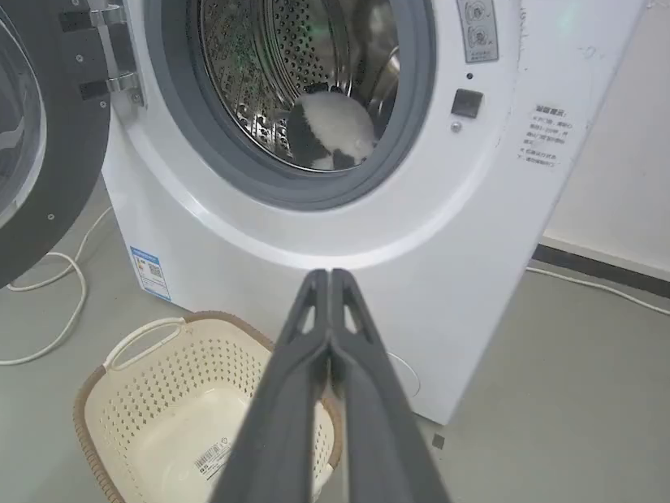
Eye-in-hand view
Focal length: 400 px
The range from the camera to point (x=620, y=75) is 71.8 centimetres.
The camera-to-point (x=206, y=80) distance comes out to 53.1 centimetres.
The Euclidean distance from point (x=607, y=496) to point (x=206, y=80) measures 80.9 centimetres.
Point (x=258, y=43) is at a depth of 62.5 centimetres.
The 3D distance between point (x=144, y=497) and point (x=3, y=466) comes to 23.4 centimetres.
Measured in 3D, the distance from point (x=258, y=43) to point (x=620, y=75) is 64.1 centimetres.
